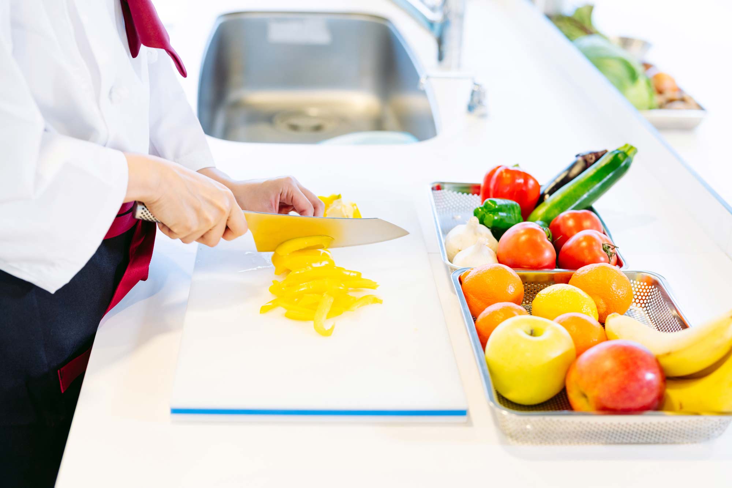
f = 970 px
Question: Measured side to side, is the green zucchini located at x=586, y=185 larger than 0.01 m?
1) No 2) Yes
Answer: 2

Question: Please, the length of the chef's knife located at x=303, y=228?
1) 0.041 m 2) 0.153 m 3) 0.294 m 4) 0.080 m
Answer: 3

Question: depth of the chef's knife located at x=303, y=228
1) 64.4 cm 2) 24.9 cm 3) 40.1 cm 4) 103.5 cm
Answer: 4

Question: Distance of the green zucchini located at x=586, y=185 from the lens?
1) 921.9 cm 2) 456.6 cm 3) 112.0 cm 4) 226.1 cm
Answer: 3

